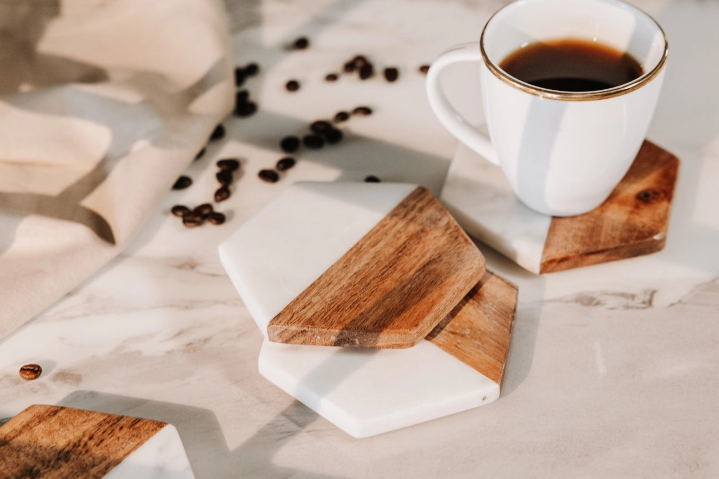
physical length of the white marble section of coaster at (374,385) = 9.5 cm
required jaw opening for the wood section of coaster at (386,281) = 4.8 cm
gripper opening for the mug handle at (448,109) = 3.1 cm
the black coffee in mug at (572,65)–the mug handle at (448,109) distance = 5.8 cm
